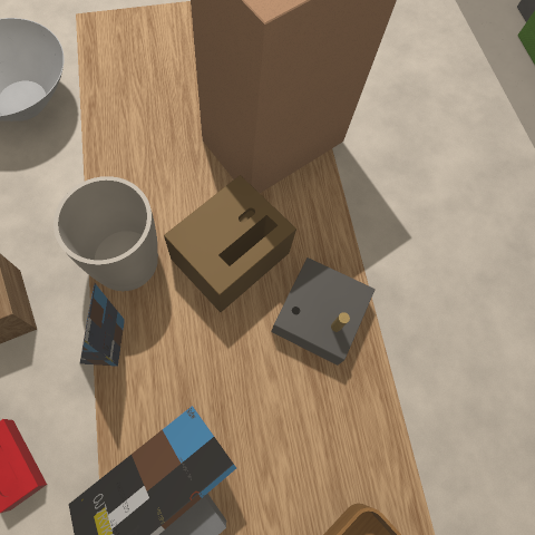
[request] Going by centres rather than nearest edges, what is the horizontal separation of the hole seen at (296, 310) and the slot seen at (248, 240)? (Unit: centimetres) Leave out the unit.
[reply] 7
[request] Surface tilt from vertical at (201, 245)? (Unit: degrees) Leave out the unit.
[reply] 90
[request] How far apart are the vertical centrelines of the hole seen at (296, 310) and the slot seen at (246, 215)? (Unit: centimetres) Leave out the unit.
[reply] 10
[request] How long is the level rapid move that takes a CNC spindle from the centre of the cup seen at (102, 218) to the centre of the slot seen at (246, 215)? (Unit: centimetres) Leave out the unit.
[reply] 13
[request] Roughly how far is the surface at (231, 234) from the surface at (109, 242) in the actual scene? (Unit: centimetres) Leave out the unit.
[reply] 14
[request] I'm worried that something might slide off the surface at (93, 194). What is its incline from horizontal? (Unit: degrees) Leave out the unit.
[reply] 88
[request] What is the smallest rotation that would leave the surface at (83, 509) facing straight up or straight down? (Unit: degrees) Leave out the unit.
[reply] 47
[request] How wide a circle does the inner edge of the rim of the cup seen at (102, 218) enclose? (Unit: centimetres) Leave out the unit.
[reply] 8
